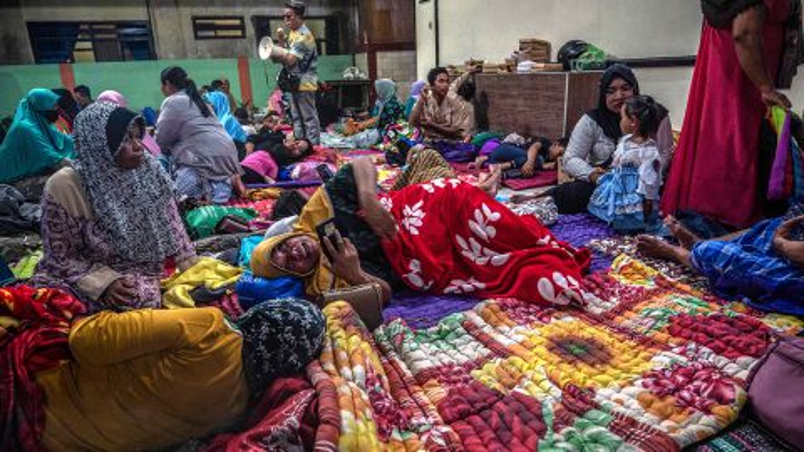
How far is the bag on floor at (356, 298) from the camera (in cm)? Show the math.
Edges: (323, 303), (382, 303)
Actual size ≈ 23.7 cm
Size in the image = 382 - 323 = 59 px
Focal length ≈ 510 px
Depth = focal length · actual size / size in the image = 510 · 23.7 / 59 = 204.9 cm
